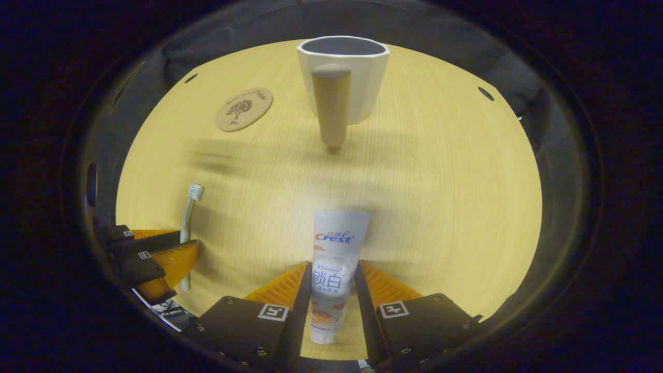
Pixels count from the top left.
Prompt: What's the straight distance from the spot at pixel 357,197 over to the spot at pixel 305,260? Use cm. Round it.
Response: 7 centimeters.

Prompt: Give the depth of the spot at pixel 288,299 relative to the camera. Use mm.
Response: 75 millimeters.

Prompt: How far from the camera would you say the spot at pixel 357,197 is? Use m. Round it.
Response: 0.14 meters.

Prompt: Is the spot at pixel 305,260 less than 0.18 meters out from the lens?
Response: Yep.

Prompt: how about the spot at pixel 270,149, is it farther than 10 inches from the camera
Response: Nope.

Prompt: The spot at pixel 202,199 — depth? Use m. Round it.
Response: 0.14 meters.

